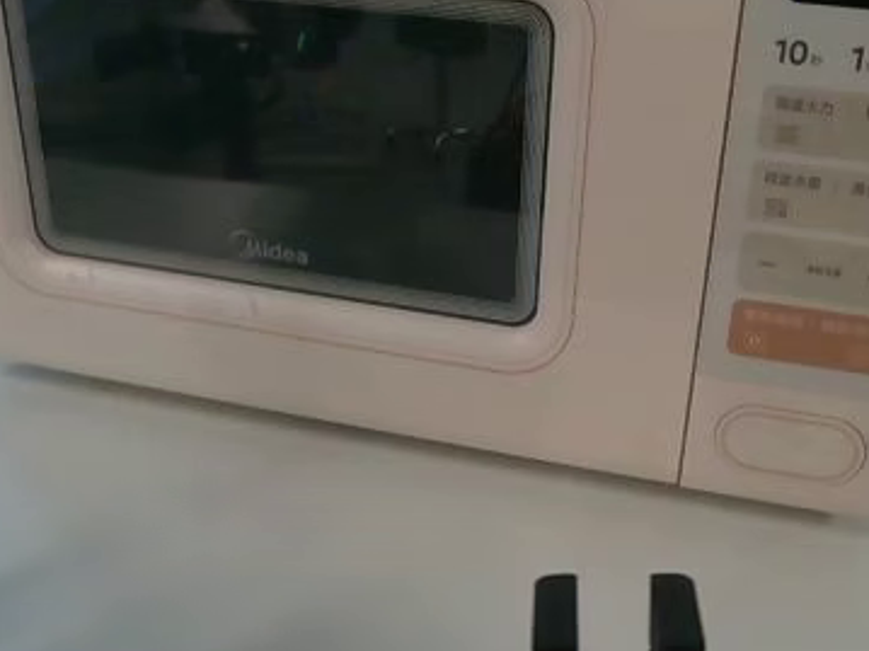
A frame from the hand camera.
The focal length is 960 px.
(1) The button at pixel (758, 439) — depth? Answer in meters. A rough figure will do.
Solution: 0.37 meters
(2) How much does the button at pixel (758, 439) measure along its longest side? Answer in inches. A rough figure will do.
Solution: 2 inches
